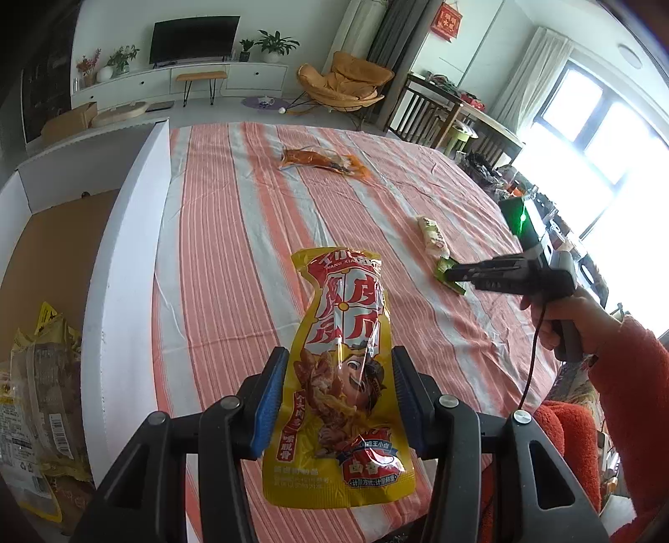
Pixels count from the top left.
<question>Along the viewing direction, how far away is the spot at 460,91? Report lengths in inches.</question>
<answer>About 78.8 inches.</answer>
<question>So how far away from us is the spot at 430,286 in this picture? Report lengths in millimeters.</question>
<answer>About 340 millimeters.</answer>
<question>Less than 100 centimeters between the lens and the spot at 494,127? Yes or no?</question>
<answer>No.</answer>
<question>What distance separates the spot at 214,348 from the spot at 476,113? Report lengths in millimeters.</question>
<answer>About 2423 millimeters.</answer>
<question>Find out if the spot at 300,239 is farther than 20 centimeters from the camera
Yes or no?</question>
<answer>Yes.</answer>
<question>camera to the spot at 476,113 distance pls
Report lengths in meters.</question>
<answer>About 1.574 meters.</answer>
